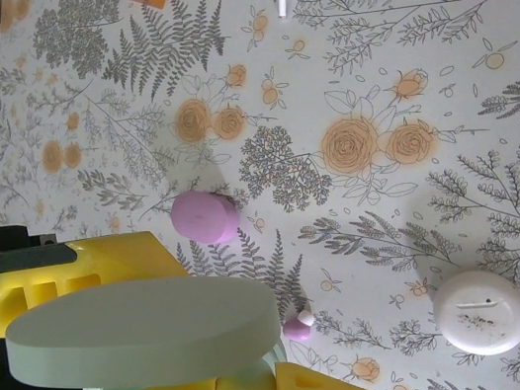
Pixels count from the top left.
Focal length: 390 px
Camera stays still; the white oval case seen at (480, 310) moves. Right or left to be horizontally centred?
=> left
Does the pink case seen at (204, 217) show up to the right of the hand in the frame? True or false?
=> False
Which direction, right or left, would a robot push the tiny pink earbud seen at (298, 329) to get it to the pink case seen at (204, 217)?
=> left
